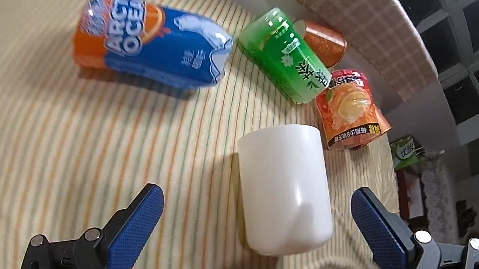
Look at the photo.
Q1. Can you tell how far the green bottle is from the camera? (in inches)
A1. 9.3

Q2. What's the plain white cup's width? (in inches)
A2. 2.6

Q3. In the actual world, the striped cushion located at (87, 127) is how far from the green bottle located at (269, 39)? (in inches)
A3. 7.8

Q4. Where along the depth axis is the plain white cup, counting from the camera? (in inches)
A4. 5.9

